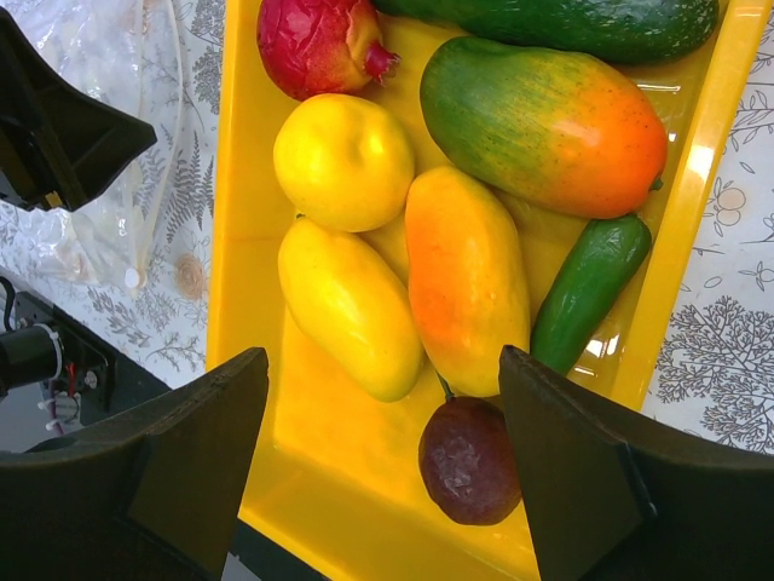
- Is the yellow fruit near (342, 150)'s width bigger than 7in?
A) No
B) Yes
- A) No
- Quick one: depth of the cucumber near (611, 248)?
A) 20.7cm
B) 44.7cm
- A) 20.7cm
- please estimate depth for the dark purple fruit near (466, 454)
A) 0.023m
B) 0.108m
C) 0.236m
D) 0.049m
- C) 0.236m
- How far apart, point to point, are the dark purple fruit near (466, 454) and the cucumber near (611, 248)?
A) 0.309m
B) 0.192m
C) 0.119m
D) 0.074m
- C) 0.119m
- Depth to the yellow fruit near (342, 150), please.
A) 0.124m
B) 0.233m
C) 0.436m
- B) 0.233m
